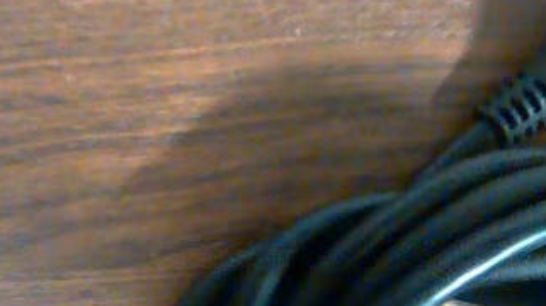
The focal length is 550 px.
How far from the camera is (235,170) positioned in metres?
0.106

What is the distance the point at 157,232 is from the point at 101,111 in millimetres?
25

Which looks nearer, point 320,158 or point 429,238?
point 429,238

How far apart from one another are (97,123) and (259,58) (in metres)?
0.033

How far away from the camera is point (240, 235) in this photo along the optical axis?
10.5cm

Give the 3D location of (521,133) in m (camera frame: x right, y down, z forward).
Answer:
(0.048, -0.004, 0.109)

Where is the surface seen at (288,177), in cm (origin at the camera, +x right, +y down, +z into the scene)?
(0.3, 0.5, 10.7)

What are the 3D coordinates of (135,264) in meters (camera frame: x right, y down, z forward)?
(-0.026, 0.021, 0.101)

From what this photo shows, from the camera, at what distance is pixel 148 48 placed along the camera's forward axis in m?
0.105

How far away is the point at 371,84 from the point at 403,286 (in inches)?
1.83

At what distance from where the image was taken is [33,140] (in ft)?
0.327

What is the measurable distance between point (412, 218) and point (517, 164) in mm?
22

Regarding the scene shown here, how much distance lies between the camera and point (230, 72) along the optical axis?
0.108 metres

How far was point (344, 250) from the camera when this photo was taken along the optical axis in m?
0.086

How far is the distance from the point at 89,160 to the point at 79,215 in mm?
10

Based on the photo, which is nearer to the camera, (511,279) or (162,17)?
(511,279)

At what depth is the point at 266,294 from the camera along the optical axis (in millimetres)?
86

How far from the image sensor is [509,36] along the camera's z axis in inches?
4.68

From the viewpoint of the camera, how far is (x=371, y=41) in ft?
0.372
